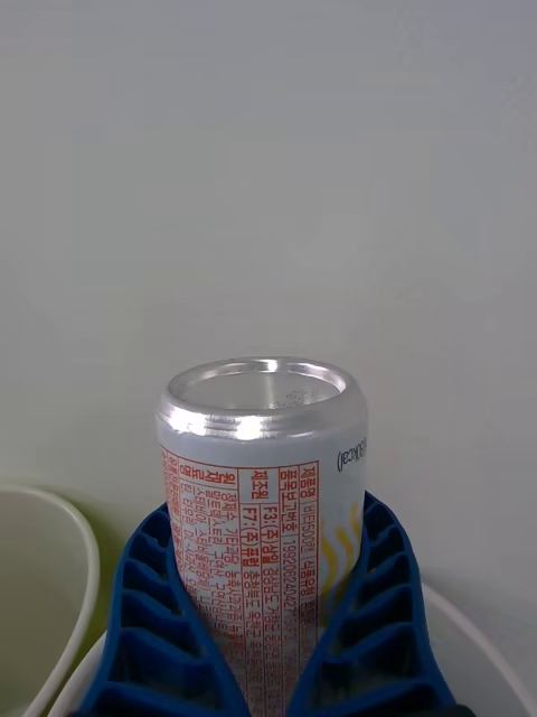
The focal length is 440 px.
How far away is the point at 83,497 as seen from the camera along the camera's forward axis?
0.927 feet

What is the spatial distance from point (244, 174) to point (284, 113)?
2.7cm

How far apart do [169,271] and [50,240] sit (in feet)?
0.20

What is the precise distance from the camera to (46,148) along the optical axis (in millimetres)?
192

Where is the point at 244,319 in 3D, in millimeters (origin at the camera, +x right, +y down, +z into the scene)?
(-10, -18, 201)

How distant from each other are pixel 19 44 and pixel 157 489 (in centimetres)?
22.3

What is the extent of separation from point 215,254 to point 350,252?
0.190 ft

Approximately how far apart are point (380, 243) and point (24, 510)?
0.28m

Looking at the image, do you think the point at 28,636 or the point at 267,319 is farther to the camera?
the point at 28,636

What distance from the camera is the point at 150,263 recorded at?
0.20 metres

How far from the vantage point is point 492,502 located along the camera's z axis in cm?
20.2

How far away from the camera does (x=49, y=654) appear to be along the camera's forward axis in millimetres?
304

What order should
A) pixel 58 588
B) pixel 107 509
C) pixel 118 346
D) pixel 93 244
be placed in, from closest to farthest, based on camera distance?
pixel 93 244
pixel 118 346
pixel 107 509
pixel 58 588

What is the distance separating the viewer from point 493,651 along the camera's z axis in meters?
0.20

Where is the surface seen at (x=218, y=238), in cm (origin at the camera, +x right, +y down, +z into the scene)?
(-2.1, -5.2, 18.8)

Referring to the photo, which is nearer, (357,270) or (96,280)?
(357,270)

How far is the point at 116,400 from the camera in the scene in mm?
237

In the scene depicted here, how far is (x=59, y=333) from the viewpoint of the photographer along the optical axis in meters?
0.23

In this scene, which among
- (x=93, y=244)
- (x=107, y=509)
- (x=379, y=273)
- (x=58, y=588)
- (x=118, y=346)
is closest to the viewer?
(x=379, y=273)

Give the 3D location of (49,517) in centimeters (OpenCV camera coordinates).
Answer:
(-14.4, 10.4, 28.9)

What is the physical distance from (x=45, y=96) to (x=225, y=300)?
11.4 centimetres

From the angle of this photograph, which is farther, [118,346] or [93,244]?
[118,346]

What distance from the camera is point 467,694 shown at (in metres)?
0.20
